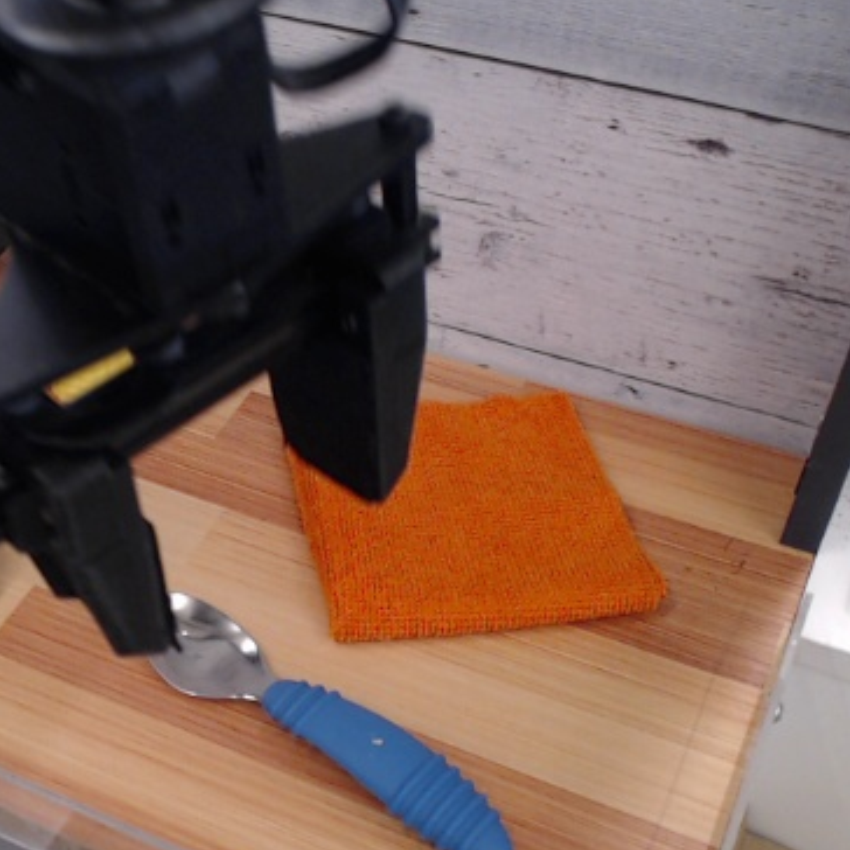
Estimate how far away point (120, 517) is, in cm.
22.2
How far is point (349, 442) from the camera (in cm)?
26.7
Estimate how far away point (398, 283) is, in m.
0.238
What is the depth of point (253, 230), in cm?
21.5
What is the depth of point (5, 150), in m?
0.220
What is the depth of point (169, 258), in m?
0.207
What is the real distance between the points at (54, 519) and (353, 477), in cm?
7.7
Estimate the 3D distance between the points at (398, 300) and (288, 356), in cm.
2.1
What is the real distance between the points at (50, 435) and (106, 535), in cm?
1.8
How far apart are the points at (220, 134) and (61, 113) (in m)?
0.023
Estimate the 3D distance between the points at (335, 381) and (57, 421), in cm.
6.4
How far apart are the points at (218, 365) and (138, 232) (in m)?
0.037
